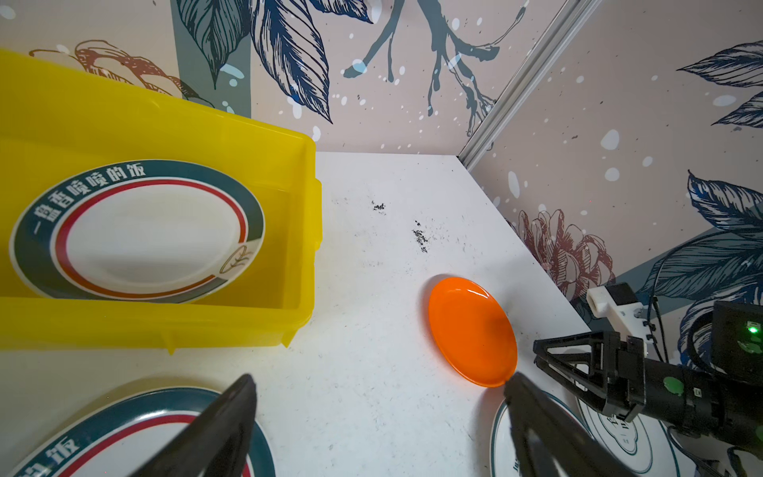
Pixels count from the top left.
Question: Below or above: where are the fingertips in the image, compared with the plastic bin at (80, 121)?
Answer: The fingertips appear below the plastic bin at (80, 121) in the image.

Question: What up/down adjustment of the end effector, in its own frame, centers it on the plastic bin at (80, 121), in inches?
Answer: It's 2 in up in the gripper's frame.

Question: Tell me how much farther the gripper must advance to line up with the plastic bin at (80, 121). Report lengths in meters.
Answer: That'd be 0.26 m.

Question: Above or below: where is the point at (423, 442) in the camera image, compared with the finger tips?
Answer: The point at (423, 442) appears below the finger tips in the camera image.

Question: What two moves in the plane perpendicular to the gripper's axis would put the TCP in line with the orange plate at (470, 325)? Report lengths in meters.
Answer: Move 0.14 m right and 0.21 m down.

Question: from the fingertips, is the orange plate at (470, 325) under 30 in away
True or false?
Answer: True.

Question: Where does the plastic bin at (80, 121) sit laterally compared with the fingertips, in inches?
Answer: Around 13 in left.

